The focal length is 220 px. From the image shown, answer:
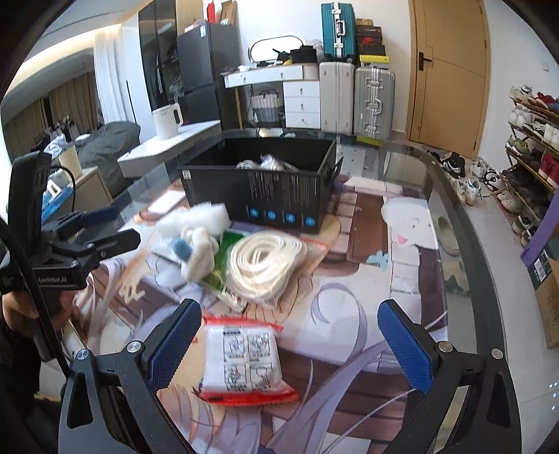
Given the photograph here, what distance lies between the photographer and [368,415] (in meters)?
0.10

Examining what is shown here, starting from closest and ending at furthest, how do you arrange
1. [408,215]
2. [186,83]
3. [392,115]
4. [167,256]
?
[167,256]
[408,215]
[392,115]
[186,83]

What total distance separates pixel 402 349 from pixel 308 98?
6.712ft

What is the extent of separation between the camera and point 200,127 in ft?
3.87

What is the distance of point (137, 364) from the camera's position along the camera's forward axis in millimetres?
51

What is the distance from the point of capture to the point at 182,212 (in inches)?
8.31

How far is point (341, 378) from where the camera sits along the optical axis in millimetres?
126

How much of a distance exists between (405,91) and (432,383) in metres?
2.45

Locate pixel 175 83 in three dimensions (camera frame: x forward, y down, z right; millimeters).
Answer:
(1830, -1959, -1416)

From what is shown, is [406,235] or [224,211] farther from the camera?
[406,235]

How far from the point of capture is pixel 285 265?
171 millimetres

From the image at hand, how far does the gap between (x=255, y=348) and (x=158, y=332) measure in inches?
2.72

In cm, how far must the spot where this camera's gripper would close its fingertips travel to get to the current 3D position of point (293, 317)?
4.4

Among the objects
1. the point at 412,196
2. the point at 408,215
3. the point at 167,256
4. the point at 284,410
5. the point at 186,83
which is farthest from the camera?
the point at 186,83

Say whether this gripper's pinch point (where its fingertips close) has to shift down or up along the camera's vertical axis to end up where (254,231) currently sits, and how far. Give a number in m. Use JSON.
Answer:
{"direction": "up", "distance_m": 0.049}

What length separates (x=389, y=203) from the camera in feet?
0.90

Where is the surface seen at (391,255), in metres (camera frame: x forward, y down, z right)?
(0.207, 0.014, 0.106)

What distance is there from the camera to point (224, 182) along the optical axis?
0.22m

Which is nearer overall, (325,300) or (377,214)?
(325,300)

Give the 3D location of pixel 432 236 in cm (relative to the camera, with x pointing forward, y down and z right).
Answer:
(22.4, -0.7, 17.7)

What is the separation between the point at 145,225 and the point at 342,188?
0.999 feet

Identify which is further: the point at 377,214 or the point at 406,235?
the point at 377,214

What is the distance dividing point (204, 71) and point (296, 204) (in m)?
2.40

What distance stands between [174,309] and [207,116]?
246.4cm

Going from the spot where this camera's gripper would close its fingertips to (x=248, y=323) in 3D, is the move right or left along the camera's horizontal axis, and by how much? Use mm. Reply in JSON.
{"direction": "left", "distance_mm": 30}

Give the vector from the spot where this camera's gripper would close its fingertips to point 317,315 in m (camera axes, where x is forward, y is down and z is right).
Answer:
(0.037, 0.023, 0.021)

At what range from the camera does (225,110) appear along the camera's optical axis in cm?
194.0
